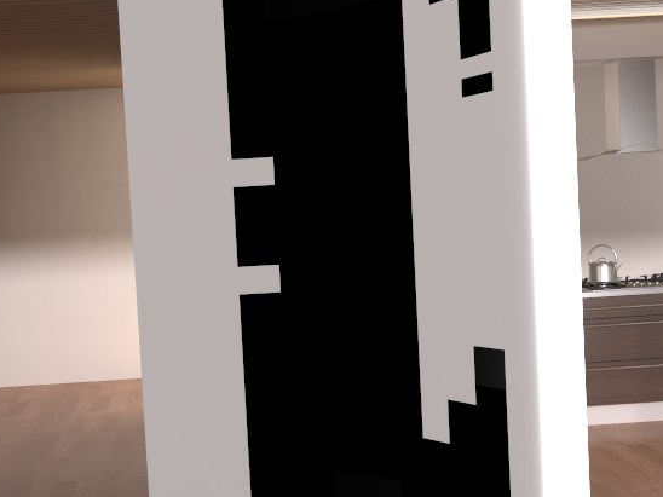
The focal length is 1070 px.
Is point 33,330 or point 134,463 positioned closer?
point 134,463

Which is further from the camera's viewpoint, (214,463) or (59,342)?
(59,342)

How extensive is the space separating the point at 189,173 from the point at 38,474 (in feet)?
12.3

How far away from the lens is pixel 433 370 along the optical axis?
367 cm

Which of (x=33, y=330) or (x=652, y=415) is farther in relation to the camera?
(x=33, y=330)

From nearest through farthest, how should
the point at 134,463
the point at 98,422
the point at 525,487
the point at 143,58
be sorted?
the point at 143,58 → the point at 525,487 → the point at 134,463 → the point at 98,422

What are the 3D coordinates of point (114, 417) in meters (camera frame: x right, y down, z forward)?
(-1.68, 1.31, 8.20)

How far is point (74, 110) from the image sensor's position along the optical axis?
9676 mm

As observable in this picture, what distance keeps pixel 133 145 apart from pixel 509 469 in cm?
168

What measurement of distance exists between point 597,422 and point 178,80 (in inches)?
189

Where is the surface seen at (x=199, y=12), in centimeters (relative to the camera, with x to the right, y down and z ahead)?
(-44, -78, 350)

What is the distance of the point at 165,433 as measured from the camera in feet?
11.7

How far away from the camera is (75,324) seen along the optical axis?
32.1ft

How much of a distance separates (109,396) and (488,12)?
20.7 ft

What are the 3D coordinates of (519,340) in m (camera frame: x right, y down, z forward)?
(0.63, 0.31, 3.70)

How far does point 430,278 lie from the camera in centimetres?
365

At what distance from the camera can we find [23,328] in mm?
9729

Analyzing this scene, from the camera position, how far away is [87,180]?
31.9 feet

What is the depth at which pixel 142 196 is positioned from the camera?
3508mm

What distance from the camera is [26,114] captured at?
379 inches

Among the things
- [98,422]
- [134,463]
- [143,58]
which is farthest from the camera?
[98,422]

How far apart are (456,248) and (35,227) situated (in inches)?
268

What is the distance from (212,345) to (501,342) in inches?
38.4
